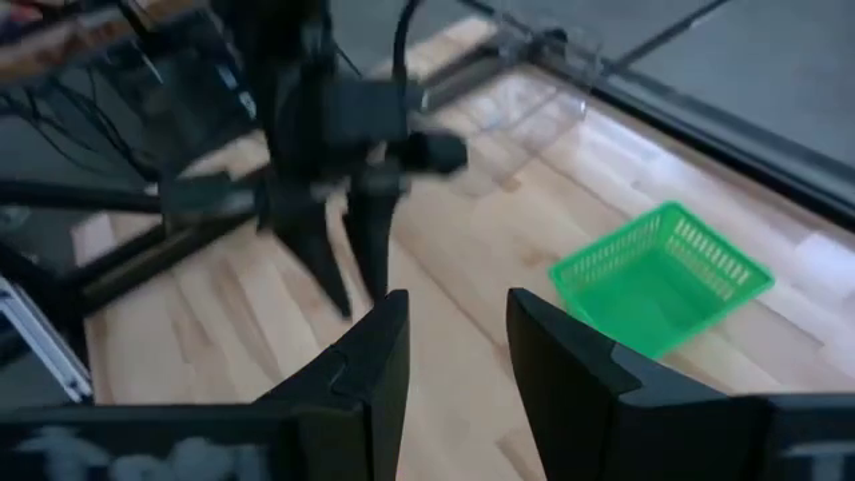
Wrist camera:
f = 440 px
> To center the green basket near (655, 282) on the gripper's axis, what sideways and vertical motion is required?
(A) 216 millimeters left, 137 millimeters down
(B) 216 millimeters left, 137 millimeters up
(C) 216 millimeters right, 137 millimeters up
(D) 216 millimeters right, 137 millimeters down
(D) 216 millimeters right, 137 millimeters down
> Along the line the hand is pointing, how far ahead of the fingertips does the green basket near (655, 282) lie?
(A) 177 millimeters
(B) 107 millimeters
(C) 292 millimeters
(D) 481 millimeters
(C) 292 millimeters
